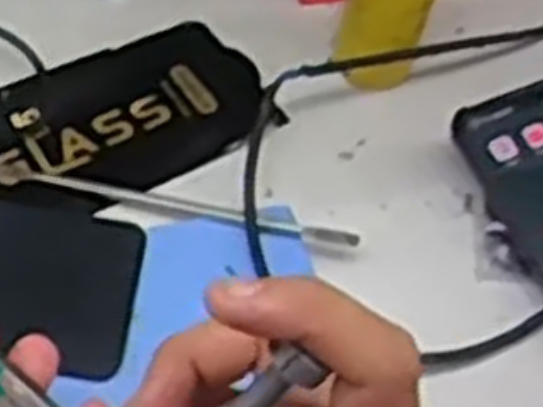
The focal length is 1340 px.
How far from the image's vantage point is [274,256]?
53.4 centimetres

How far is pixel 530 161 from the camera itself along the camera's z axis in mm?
562

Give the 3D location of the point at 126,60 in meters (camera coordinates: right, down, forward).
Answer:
(-0.065, -0.064, 0.596)

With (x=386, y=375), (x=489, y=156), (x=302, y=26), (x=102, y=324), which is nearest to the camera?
(x=386, y=375)

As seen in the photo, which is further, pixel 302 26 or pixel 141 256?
pixel 302 26

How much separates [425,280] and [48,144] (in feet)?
0.54

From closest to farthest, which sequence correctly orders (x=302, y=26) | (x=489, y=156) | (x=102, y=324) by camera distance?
(x=102, y=324) → (x=489, y=156) → (x=302, y=26)

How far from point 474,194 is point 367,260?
57 mm

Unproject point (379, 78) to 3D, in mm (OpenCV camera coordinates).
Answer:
(47, -55, 595)

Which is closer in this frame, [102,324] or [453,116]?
[102,324]

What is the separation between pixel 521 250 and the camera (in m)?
0.55

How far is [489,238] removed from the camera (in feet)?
1.83

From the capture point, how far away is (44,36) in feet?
1.99

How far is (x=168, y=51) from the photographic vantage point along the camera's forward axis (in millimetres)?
600

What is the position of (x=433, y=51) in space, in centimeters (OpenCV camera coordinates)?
(7.2, -6.8, 60.4)

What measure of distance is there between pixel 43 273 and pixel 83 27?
0.14 m

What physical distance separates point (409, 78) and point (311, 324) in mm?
288

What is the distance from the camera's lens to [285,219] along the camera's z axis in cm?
54.1

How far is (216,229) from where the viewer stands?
0.53 m

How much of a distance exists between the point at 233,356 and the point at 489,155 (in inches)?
8.82

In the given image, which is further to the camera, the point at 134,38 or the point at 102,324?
the point at 134,38

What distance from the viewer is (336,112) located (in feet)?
1.92

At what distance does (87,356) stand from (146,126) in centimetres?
11.6
